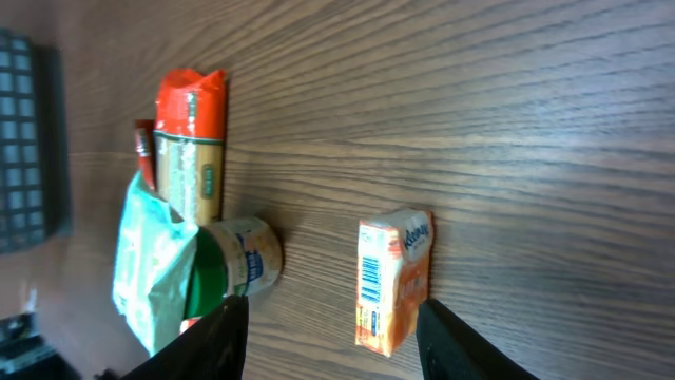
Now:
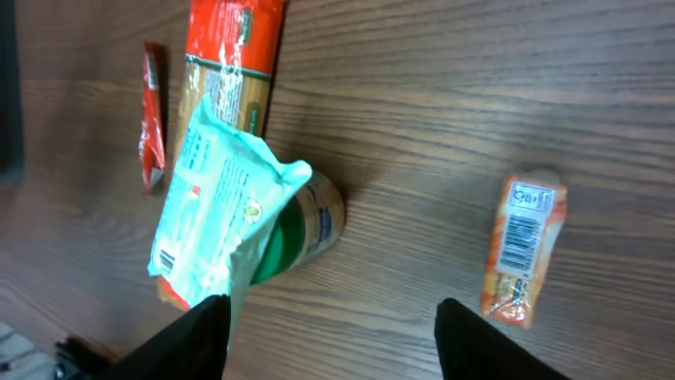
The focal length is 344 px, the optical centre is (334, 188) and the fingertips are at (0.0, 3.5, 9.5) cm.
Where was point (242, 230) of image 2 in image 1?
[154, 276]
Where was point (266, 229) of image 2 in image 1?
[178, 274]
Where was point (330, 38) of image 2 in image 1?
[259, 106]
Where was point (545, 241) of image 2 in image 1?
[387, 276]
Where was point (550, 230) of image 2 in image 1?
[389, 267]
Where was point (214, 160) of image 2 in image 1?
[138, 222]
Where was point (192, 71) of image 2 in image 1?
[160, 143]
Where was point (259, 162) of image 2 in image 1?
[164, 221]
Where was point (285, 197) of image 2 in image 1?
[178, 250]
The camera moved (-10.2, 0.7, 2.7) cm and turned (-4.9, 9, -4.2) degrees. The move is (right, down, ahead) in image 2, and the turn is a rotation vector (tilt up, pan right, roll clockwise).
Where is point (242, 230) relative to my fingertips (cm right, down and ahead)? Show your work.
Match in image 1: (154, 276)
Lens distortion: small
Corrected for the turn = (154, 276) rotated by (4.9, -9, 4.2) degrees = (77, 236)
Parallax in x = 77 - 242 = -165 px
Pixels from centre = 77 - 334 = -257 px
Depth = (focal length * move right - pixels from centre * move ahead) / parallax = (344 * (-10.2) - (-257) * 2.7) / (-165) = (-3508.8 - (-693.9)) / (-165) = -2814.9 / (-165) = 17.1 cm
Right of the camera = (x - centre x) * depth / focal length = (242 - 334) * 17.1 / 344 = -4.6 cm
Down from the camera = (y - centre y) * depth / focal length = (230 - 188) * 17.1 / 344 = 2.1 cm
From the fingertips = (right, down, depth) - fingertips = (-4.6, 2.1, 17.1) - (0.0, 3.5, 9.5) = (-4.6, -1.4, 7.6) cm
Would the fingertips close on that exact spot? no
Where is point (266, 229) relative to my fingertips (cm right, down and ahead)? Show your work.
Match in image 1: (178, 274)
Lens distortion: small
Corrected for the turn = (178, 274) rotated by (4.9, -9, 4.2) degrees = (105, 235)
Parallax in x = 105 - 266 = -161 px
Pixels from centre = 105 - 334 = -229 px
Depth = (focal length * move right - pixels from centre * move ahead) / parallax = (344 * (-10.2) - (-229) * 2.7) / (-161) = (-3508.8 - (-618.3)) / (-161) = -2890.5 / (-161) = 18.0 cm
Right of the camera = (x - centre x) * depth / focal length = (266 - 334) * 18.0 / 344 = -3.6 cm
Down from the camera = (y - centre y) * depth / focal length = (229 - 188) * 18.0 / 344 = 2.1 cm
From the fingertips = (right, down, depth) - fingertips = (-3.6, 2.1, 18.0) - (0.0, 3.5, 9.5) = (-3.6, -1.4, 8.5) cm
Would the fingertips close on that exact spot? no
